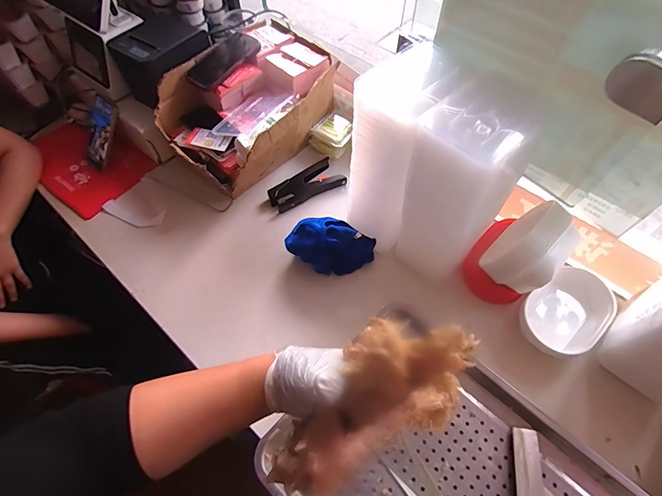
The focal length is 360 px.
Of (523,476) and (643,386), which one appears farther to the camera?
(643,386)

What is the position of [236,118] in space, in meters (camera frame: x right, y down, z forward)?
(-0.195, -0.267, 0.753)

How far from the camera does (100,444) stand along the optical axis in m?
0.33

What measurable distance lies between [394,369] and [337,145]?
25.95 inches

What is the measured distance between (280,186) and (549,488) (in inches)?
27.14

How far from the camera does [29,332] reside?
0.84m

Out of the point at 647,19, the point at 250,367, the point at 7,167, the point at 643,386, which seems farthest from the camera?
the point at 7,167

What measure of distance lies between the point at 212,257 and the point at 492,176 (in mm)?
553

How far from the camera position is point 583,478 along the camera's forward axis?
1.664 feet

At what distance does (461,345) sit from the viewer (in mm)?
281

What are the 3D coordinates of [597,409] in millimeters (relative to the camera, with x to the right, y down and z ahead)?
(432, 262, 589)

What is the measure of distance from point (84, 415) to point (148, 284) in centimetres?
42.5

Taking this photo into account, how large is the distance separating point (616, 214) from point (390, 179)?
37.2 cm

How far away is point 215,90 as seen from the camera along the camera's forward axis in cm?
74.0

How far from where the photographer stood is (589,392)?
0.60 metres

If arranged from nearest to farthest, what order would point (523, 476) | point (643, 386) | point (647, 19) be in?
point (647, 19), point (523, 476), point (643, 386)

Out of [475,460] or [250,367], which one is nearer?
[250,367]

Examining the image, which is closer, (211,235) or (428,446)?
(428,446)

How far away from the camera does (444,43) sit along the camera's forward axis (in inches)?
23.10

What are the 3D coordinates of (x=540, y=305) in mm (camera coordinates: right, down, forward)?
(379, 104, 660)

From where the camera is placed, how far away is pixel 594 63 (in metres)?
0.47

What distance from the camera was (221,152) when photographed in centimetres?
76.4

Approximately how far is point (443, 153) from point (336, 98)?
484mm
